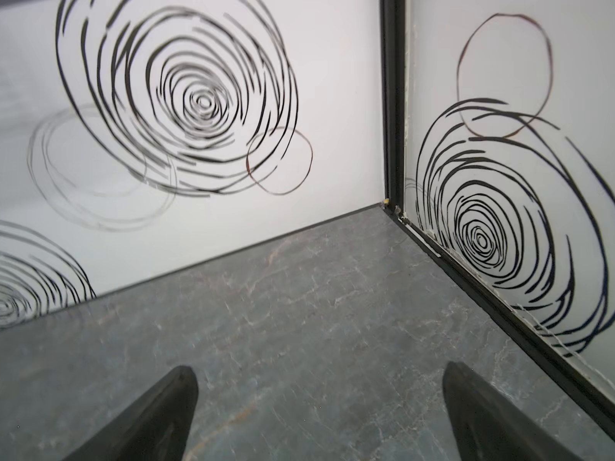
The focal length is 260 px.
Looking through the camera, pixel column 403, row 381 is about 25 centimetres away.
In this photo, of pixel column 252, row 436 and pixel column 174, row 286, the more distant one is pixel column 174, row 286.
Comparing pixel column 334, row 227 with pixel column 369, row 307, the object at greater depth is pixel column 334, row 227.
